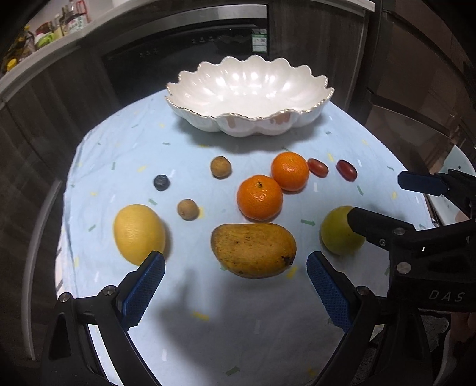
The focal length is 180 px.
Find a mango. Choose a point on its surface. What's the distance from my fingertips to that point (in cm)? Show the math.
Where the fingertips would meet: pixel (235, 249), depth ≈ 13.1 cm
Mango: pixel (253, 249), depth ≈ 14.2 cm
Forward = object depth - fingertip depth = 14.2 - 13.1 = 1.1 cm
Right of the fingertips ≈ 1.4 cm
Down from the fingertips ≈ 0.3 cm
Distance = sqrt(forward^2 + right^2 + down^2) = sqrt(1.1^2 + 1.4^2 + 0.3^2) = 1.8 cm
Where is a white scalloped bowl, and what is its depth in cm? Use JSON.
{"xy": [253, 127], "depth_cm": 20.9}
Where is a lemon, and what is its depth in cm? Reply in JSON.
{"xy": [138, 233], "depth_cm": 14.1}
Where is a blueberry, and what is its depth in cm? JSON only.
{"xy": [161, 182], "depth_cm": 21.6}
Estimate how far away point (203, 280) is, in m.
0.16
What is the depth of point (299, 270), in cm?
15.8
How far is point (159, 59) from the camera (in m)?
0.43
